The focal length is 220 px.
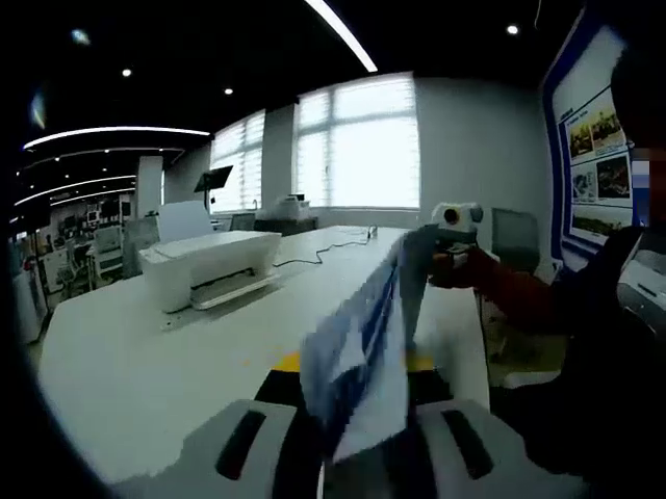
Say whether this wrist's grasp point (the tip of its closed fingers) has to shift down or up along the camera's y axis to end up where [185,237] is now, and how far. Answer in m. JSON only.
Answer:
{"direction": "up", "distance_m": 0.091}

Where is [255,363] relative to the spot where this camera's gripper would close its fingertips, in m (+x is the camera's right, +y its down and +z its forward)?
(-0.144, 0.130, 0.165)

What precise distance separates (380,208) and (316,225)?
2.856 feet

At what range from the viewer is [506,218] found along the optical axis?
1363 mm

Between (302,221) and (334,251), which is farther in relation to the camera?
(302,221)

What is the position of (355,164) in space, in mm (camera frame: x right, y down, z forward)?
(85, -1037, 2557)

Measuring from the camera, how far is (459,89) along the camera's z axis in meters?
1.81

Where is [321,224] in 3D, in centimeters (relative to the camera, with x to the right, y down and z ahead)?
(-36.2, -33.2, 287.5)

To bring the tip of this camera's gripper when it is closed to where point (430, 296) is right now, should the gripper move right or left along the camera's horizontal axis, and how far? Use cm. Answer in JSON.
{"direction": "right", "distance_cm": 21.5}

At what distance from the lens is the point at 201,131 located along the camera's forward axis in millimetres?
3084

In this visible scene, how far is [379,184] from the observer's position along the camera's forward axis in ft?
8.13

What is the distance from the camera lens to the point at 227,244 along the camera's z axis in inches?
19.39

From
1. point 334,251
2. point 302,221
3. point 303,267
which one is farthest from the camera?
point 302,221

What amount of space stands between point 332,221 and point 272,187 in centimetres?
115.2

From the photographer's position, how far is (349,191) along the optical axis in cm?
265.7

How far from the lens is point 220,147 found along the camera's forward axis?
11.823 feet

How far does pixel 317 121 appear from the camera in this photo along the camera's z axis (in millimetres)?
2653

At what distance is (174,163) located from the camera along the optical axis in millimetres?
4596

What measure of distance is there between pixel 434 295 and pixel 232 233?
67.4 cm

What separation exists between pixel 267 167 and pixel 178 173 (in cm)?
390.9

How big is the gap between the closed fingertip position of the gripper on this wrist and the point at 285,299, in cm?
44.1

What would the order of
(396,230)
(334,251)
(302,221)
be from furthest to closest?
(302,221), (396,230), (334,251)

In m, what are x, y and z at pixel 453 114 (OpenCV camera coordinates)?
(1.186, -1.522, 1.933)

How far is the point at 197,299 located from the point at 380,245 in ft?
3.10

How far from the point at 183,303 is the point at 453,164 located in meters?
2.50

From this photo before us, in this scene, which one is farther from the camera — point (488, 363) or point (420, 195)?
point (420, 195)
